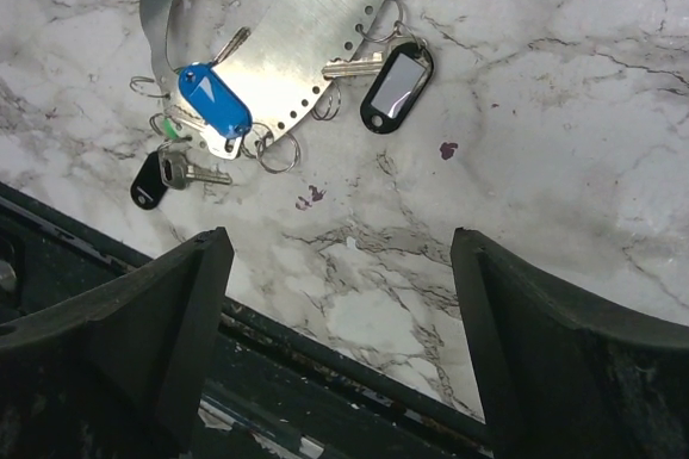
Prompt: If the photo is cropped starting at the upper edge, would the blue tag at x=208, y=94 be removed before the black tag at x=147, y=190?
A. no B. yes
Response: B.

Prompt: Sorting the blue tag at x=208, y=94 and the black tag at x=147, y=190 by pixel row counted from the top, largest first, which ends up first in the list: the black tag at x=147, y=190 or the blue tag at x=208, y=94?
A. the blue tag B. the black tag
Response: B.

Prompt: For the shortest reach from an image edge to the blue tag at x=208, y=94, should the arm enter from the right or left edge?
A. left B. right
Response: A.

